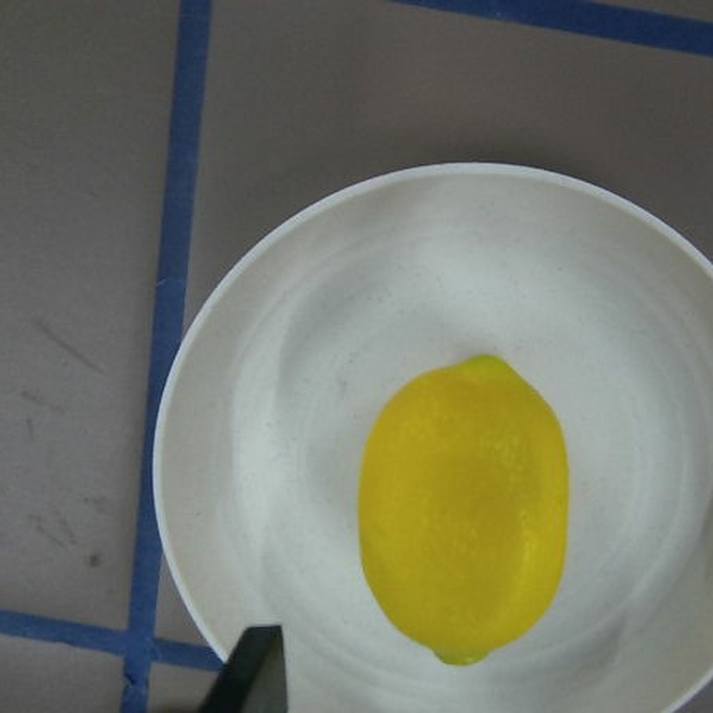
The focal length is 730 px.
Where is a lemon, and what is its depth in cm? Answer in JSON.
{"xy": [463, 507], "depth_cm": 19.1}
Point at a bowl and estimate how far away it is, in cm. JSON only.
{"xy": [421, 269], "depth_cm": 23.3}
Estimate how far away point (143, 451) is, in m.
0.255
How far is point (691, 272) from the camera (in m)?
0.213
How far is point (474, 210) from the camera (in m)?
0.220
